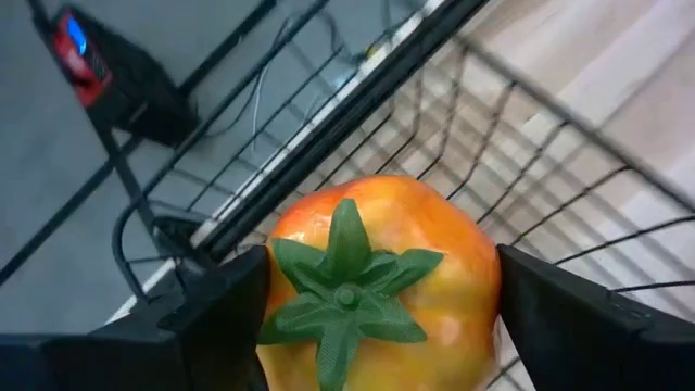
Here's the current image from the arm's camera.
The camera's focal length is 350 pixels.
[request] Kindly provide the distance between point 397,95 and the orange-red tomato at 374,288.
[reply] 9.5 inches
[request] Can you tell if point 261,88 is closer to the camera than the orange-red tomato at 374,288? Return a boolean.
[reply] false
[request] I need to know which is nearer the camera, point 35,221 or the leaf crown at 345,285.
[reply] the leaf crown at 345,285
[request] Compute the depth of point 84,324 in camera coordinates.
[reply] 57.7 inches
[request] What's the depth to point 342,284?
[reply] 3.5 inches
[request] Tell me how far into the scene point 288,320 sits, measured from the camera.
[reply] 3.5 inches
